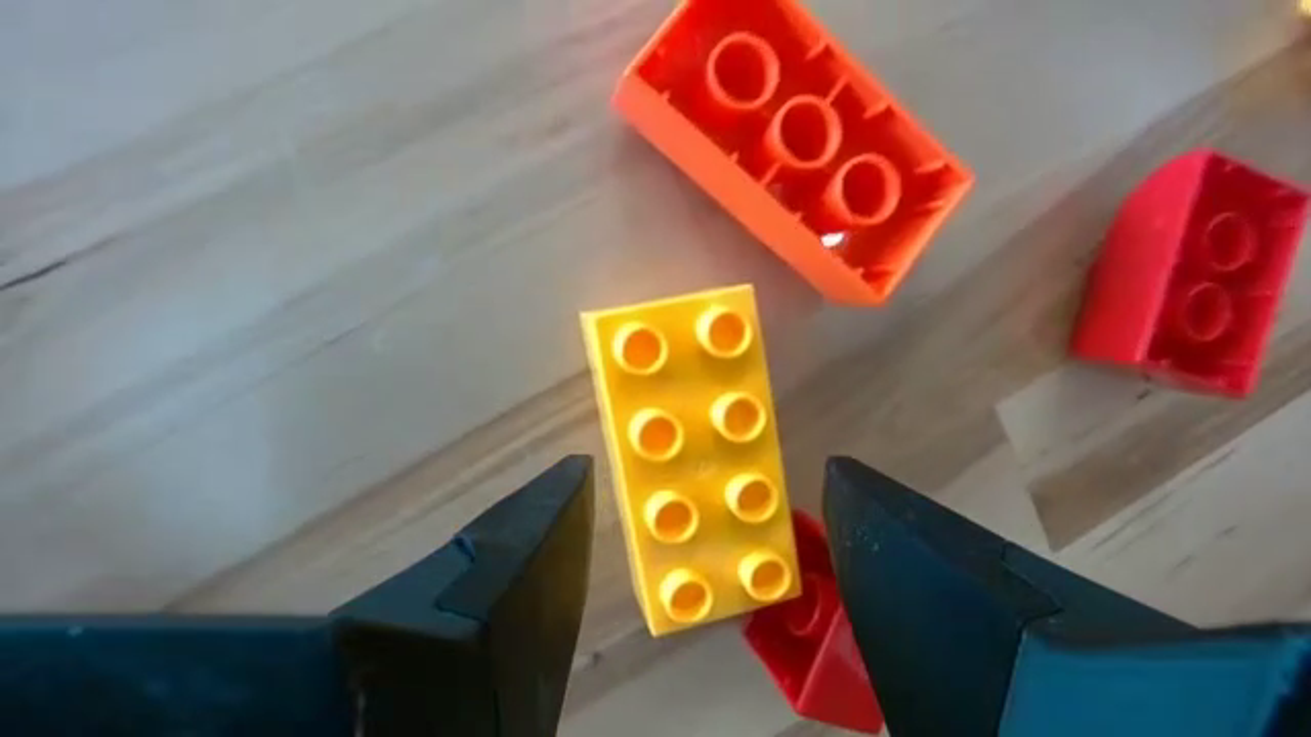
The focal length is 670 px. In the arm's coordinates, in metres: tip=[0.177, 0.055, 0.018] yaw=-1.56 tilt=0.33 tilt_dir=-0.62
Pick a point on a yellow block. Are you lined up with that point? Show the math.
Yellow block: at (693, 459)
Where the gripper would land: (700, 471)
Error right in the picture ~ -0.001 m
Error up in the picture ~ 0.002 m
Picture right, in the arm's axes = (cos(yaw), sin(yaw)) = (cos(-1.56), sin(-1.56)) = (0.011, -1.000)
Picture up, in the arm's axes = (-sin(yaw), cos(yaw)) = (1.000, 0.011)
Move = error right * picture right + error up * picture up = -0.001 * (0.011, -1.000) + 0.002 * (1.000, 0.011) = (0.002, 0.001) m
Target = tip + move = (0.177, 0.055) + (0.002, 0.001) = (0.179, 0.056) m
Distance to move = sqrt(0.002**2 + 0.001**2) = 0.002 m
Lined up (within 0.02 m)? 0.002 < 0.02, so yes
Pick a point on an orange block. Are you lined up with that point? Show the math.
Orange block: at (795, 136)
Where the gripper would land: (700, 471)
Error right in the picture ~ 0.020 m
Error up in the picture ~ 0.063 m
Picture right, in the arm's axes = (cos(yaw), sin(yaw)) = (cos(-1.56), sin(-1.56)) = (0.011, -1.000)
Picture up, in the arm's axes = (-sin(yaw), cos(yaw)) = (1.000, 0.011)
Move = error right * picture right + error up * picture up = 0.020 * (0.011, -1.000) + 0.063 * (1.000, 0.011) = (0.063, -0.019) m
Target = tip + move = (0.177, 0.055) + (0.063, -0.019) = (0.240, 0.036) m
Distance to move = sqrt(0.063**2 + (-0.019)**2) = 0.066 m
Lined up (within 0.02 m)? 0.066 >= 0.02, so no
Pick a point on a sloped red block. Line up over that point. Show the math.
Sloped red block: at (1191, 271)
Where the gripper would land: (700, 471)
Error right in the picture ~ 0.114 m
Error up in the picture ~ 0.039 m
Picture right, in the arm's axes = (cos(yaw), sin(yaw)) = (cos(-1.56), sin(-1.56)) = (0.011, -1.000)
Picture up, in the arm's axes = (-sin(yaw), cos(yaw)) = (1.000, 0.011)
Move = error right * picture right + error up * picture up = 0.114 * (0.011, -1.000) + 0.039 * (1.000, 0.011) = (0.040, -0.114) m
Target = tip + move = (0.177, 0.055) + (0.040, -0.114) = (0.217, -0.059) m
Distance to move = sqrt(0.040**2 + (-0.114)**2) = 0.121 m
Lined up already (within 0.02 m)? 0.121 >= 0.02, so no
